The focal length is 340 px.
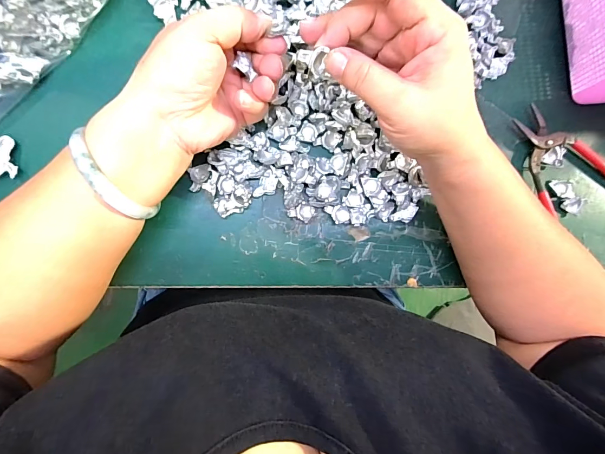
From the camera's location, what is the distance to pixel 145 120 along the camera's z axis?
0.199 metres

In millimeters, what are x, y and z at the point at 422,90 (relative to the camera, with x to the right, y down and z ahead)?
(67, -76, 191)

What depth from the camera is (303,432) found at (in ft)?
0.562

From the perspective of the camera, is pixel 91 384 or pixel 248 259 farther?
pixel 248 259

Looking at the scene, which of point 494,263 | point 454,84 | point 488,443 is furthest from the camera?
point 494,263

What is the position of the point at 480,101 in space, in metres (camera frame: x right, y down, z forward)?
(0.165, -0.116, 0.315)

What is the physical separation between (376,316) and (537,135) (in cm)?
23.2

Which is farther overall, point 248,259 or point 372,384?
point 248,259

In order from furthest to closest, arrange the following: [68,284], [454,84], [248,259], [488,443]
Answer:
[248,259], [68,284], [454,84], [488,443]

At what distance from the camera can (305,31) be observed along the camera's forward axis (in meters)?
0.216

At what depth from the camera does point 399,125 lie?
20.2 centimetres

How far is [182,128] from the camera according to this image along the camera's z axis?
20.8cm

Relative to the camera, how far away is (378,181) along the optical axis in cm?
28.6

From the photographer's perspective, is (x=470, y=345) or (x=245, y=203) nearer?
(x=470, y=345)

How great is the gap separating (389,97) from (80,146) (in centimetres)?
18.1

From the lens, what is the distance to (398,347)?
0.213 meters

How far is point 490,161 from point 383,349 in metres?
0.137

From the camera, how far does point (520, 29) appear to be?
0.315 metres

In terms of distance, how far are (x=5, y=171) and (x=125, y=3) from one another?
0.528ft

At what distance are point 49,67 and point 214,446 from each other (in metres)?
0.291

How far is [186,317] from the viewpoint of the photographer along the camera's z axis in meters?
0.214

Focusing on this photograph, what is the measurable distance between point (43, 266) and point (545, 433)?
0.294 m

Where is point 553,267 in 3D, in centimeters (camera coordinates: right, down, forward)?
(17.7, 2.9, 24.1)
